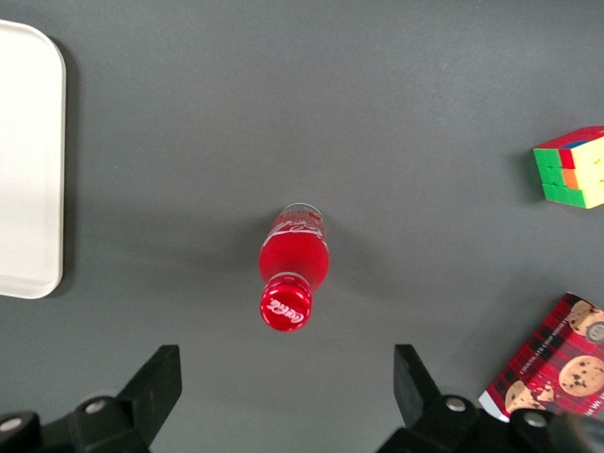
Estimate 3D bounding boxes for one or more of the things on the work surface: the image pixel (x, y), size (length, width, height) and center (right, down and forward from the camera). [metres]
1. red Coca-Cola bottle: [293, 260], [0.047, 0.039, 0.184], [-0.005, 0.015, 0.283] m

